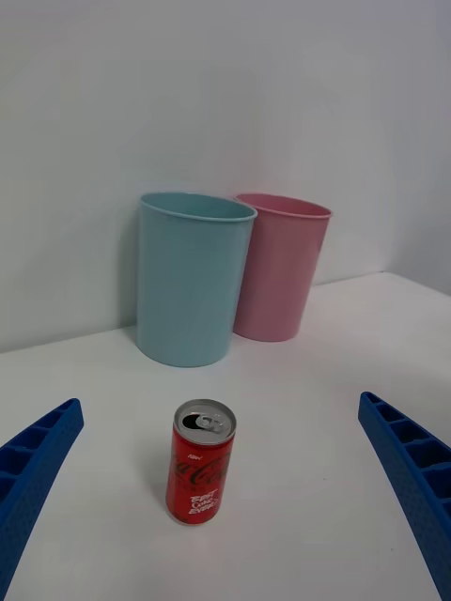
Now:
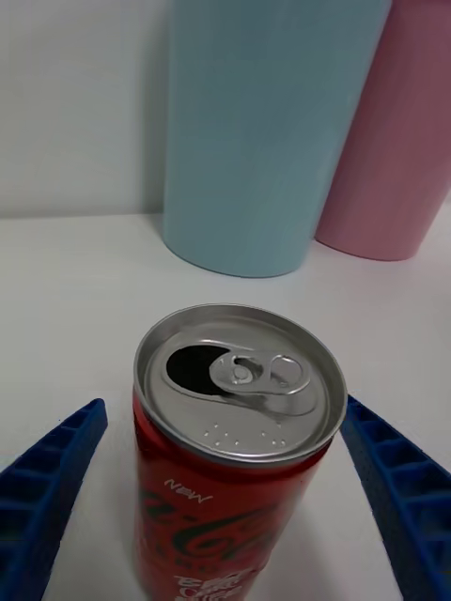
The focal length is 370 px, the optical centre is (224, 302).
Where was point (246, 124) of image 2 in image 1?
[187, 290]
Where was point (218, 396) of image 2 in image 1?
[199, 429]
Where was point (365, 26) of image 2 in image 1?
[240, 243]
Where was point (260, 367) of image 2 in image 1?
[211, 419]
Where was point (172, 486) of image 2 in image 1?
[190, 457]
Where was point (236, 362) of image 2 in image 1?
[203, 418]
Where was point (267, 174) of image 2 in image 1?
[200, 312]
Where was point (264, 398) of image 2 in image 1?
[213, 428]
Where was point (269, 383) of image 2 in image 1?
[214, 423]
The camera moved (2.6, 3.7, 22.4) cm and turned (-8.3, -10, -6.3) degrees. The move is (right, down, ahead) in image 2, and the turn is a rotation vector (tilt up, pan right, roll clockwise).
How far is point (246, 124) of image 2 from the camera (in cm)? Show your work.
In image 1: (187, 290)
Lens distortion: small
Corrected for the turn = (187, 290) rotated by (8.3, 10, 6.3) degrees = (256, 235)
Parallax in y = 235 - 124 = 111 px
Pixels from centre = 235 - 302 = -67 px
Depth = (focal length * move down - pixels from centre * move ahead) / parallax = (370 * 3.7 - (-67) * 22.4) / 111 = (1369 - (-1500.8)) / 111 = 2869.8 / 111 = 25.9 cm
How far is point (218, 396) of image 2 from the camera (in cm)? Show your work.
In image 1: (199, 429)
Lens distortion: small
Corrected for the turn = (199, 429) rotated by (8.3, 10, 6.3) degrees = (253, 372)
Parallax in x = 253 - 218 = 35 px
Pixels from centre = 253 - 224 = 29 px
Depth = (focal length * move right - pixels from centre * move ahead) / parallax = (370 * 2.6 - 29 * 22.4) / 35 = (962 - 649.6) / 35 = 312.4 / 35 = 8.9 cm
